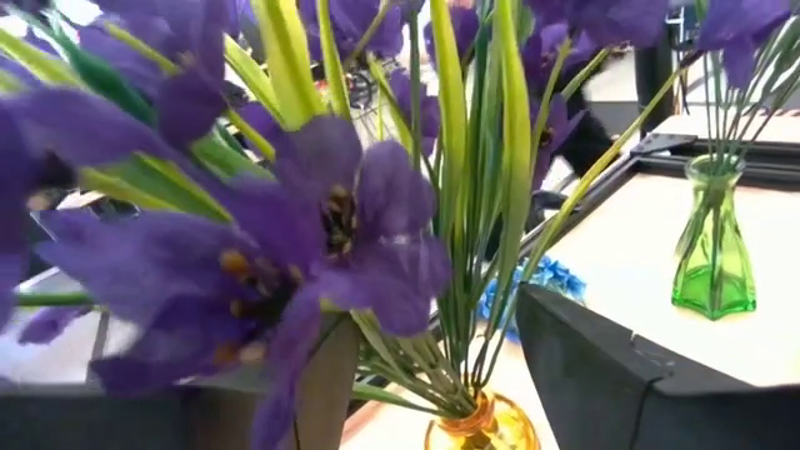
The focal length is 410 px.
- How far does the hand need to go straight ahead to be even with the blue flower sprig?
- Approximately 9.6 inches.
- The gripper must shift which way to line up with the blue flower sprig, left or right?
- Right.
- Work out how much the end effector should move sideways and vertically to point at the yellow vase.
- Right: 1.5 inches, then down: 4.5 inches.
